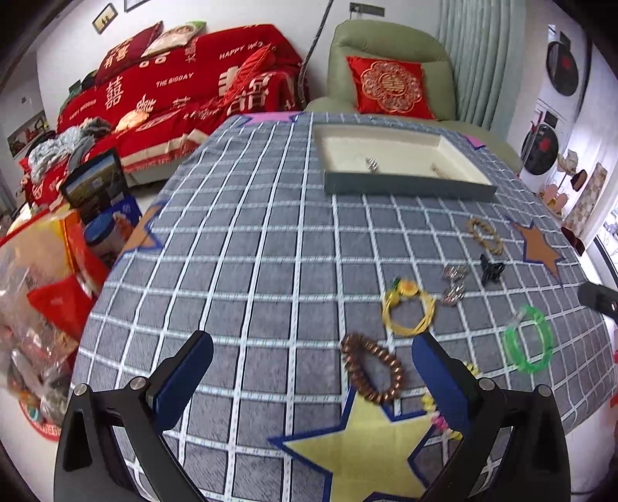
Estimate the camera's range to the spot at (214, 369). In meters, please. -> 0.157 m
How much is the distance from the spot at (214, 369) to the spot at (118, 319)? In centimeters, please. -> 11.9 cm
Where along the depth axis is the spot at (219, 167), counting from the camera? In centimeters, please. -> 34.3 cm
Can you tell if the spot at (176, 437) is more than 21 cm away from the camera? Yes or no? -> no
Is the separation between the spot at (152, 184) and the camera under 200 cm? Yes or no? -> yes
